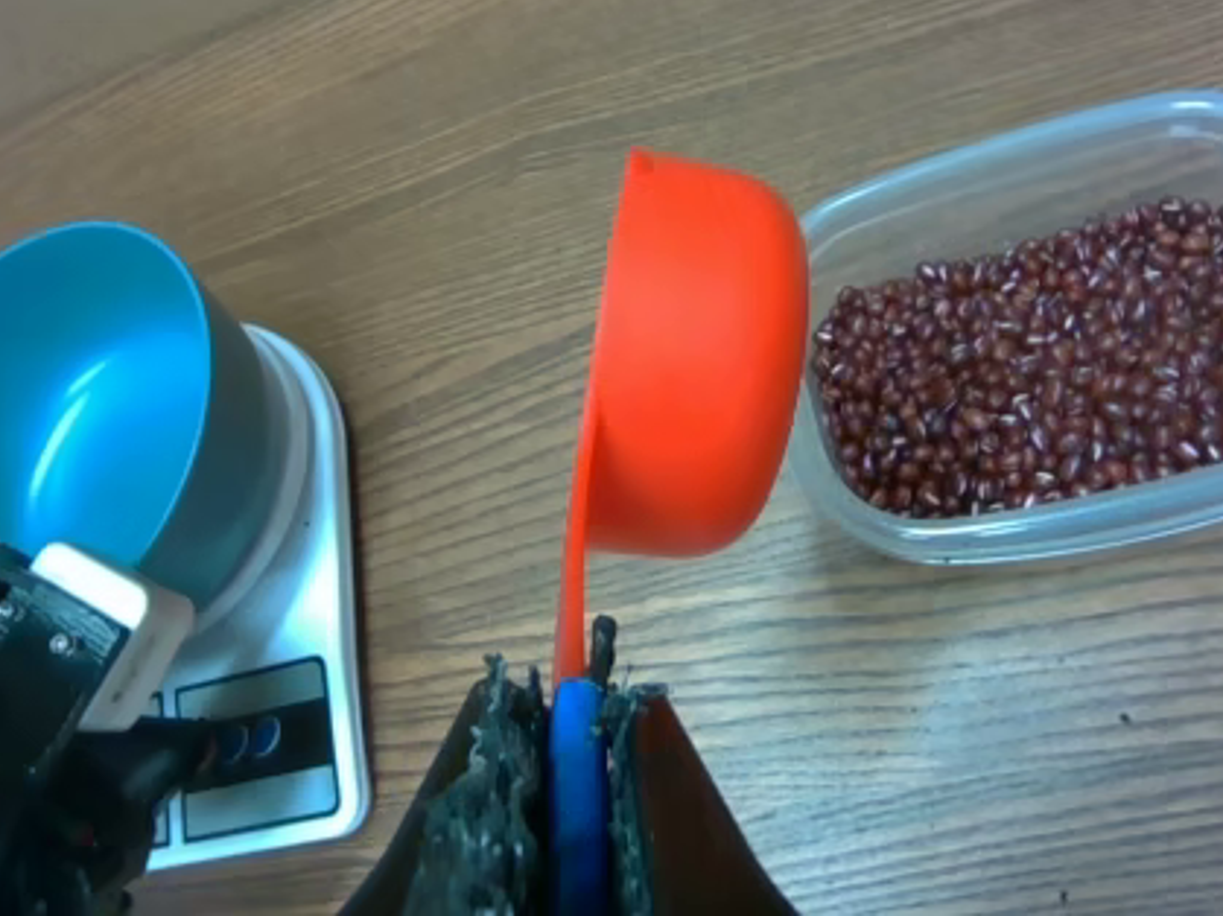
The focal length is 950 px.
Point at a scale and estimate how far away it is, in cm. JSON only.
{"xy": [267, 669], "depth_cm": 35.5}
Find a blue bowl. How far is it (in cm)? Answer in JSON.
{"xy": [65, 424], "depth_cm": 40.4}
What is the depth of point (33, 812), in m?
0.252
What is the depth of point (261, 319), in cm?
45.1
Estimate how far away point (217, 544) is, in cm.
32.4
